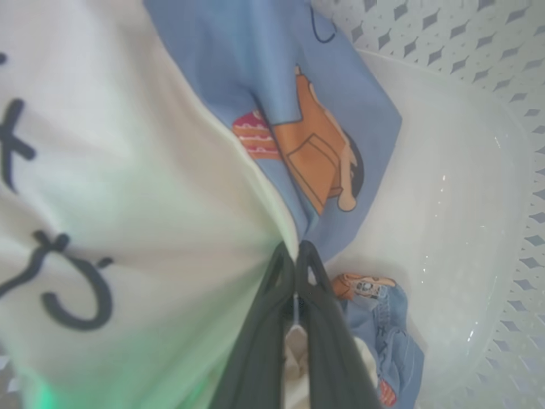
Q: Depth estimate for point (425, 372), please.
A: 14.2 cm.
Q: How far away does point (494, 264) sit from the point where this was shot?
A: 13.5 cm.
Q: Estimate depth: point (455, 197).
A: That's 13.7 cm.
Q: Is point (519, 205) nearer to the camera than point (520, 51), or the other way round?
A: Point (520, 51).
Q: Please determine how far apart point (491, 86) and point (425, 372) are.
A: 15.6 cm
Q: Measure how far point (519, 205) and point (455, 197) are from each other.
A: ~3.2 cm
